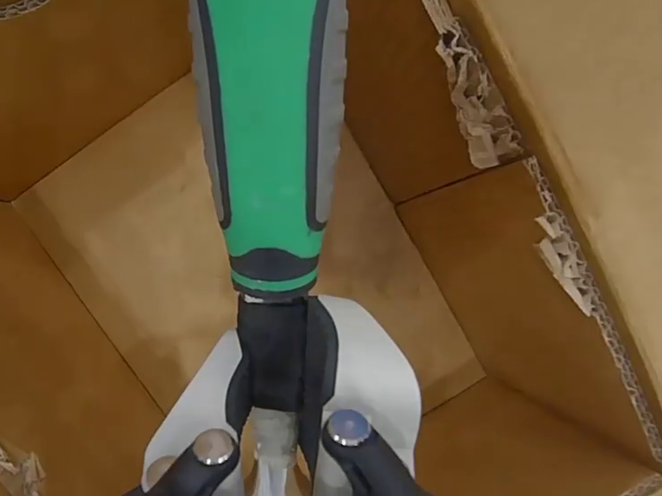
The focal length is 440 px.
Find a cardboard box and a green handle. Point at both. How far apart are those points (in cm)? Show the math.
Cardboard box: pixel (608, 178), depth ~ 14.8 cm
Green handle: pixel (265, 0), depth ~ 6.7 cm
Offset in the image plane ~ 11.4 cm
Depth offset = 14.8 - 6.7 = 8.1 cm
Total distance = sqrt(offset in the image plane**2 + depth offset**2) = sqrt(11.4**2 + 8.1**2) = 14.0 cm
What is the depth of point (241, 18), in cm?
6.9
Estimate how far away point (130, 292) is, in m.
0.307
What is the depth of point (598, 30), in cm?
13.5
